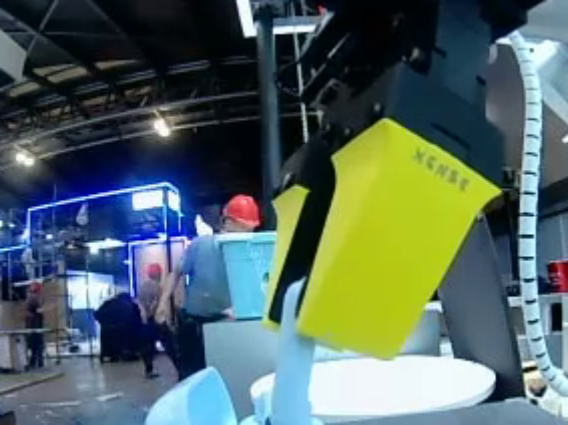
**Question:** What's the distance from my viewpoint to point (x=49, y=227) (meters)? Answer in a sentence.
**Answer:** From the lens, point (x=49, y=227) is about 5.558 m away.

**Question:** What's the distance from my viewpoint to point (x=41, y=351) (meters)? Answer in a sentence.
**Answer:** From the lens, point (x=41, y=351) is about 4.526 m away.

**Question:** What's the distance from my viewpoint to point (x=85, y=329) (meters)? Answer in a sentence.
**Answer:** From the lens, point (x=85, y=329) is about 5.060 m away.

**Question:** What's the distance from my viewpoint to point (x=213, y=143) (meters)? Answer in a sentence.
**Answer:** From the lens, point (x=213, y=143) is about 6.038 m away.

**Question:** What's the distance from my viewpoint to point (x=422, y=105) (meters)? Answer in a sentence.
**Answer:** From the lens, point (x=422, y=105) is about 0.068 m away.

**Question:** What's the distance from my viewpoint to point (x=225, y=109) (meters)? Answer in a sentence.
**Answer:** From the lens, point (x=225, y=109) is about 5.939 m away.

